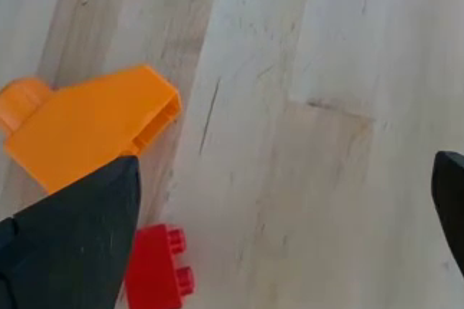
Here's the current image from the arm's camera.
If the jaws kept going straight ahead, would they pass within 2 inches of the small red block at pixel (x=158, y=283)? True or false?
false
If the jaws kept going straight ahead, would they pass within 2 inches of the orange wedge-shaped block at pixel (x=91, y=122)? True or false?
false
Along the gripper's forward direction, how far do the fingertips have left to the small red block at pixel (x=158, y=283) (inches)?
about 1.7 inches
